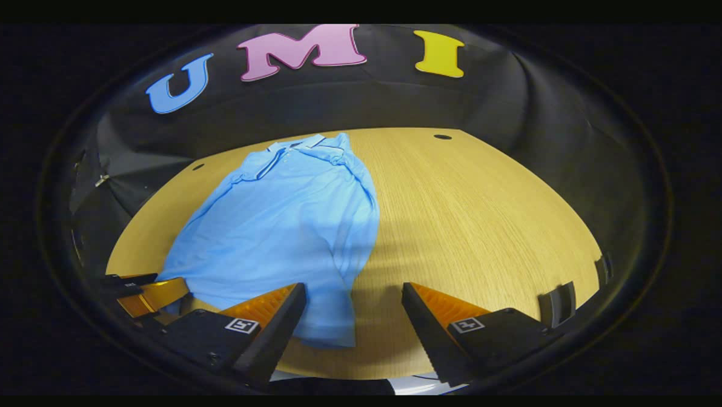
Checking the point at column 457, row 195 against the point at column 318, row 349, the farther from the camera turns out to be the point at column 457, row 195.
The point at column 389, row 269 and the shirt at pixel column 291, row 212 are 6.4 inches apart.
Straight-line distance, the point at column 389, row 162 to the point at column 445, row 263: 10.4 inches.
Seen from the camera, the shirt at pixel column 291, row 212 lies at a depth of 10.0 inches.
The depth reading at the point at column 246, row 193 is 12.3 inches.
